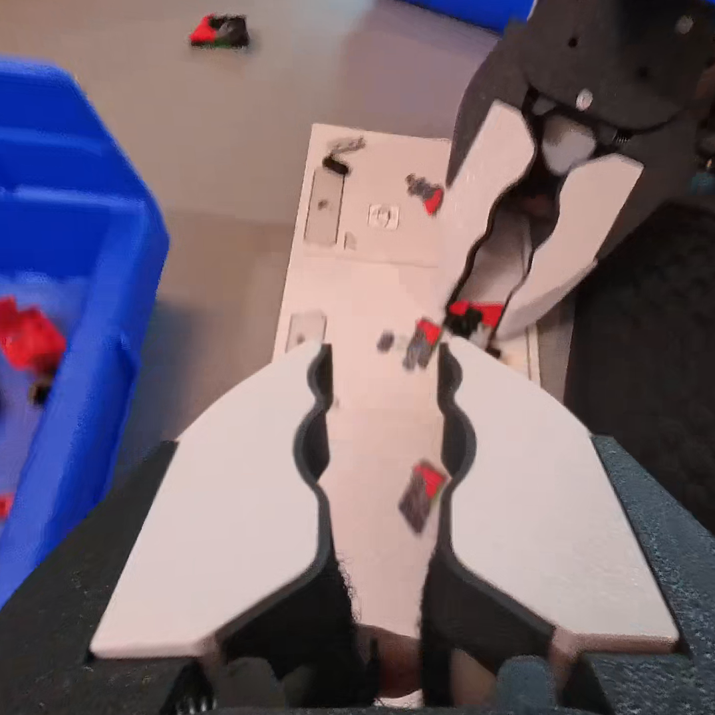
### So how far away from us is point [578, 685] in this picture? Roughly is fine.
6 centimeters

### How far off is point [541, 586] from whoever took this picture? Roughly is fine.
7 centimeters

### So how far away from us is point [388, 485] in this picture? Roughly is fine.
22 centimeters

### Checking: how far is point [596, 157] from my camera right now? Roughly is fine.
24 centimeters

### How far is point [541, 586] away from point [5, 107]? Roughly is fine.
22 centimeters

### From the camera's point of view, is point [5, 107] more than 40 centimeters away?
No

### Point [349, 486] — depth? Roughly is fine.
22 centimeters

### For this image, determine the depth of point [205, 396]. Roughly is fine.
24 centimeters

